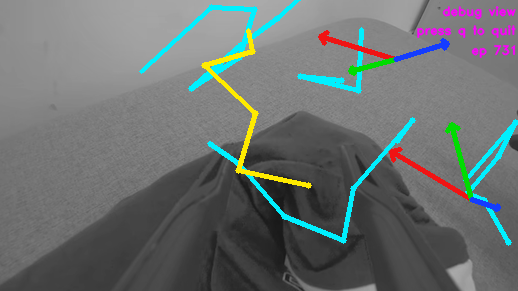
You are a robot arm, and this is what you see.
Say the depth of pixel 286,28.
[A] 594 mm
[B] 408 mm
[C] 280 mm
A
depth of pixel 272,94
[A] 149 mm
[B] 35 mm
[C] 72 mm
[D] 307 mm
D
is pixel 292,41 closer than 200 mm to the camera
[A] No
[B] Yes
A
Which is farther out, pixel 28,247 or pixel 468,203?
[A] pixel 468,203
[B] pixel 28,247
A
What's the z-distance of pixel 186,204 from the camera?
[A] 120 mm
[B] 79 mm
B
